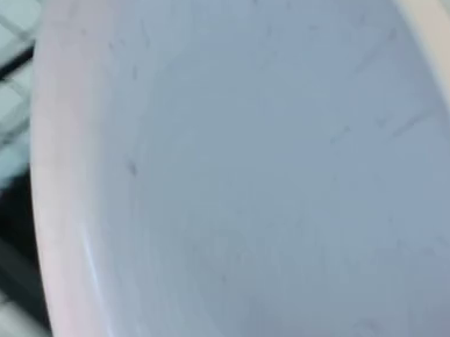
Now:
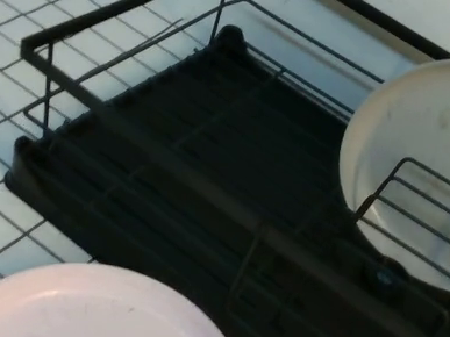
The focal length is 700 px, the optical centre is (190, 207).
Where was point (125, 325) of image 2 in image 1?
out of view
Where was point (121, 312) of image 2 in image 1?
out of view
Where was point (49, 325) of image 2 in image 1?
out of view
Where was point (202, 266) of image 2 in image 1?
out of view
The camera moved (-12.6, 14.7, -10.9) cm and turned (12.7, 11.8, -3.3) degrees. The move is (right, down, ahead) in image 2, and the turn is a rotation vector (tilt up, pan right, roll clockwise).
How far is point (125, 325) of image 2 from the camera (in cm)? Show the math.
In image 1: out of view, so can't triangulate
Depth by eye ≈ 47.0 cm
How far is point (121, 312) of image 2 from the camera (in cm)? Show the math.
In image 1: out of view, so can't triangulate
Depth by eye ≈ 47.5 cm
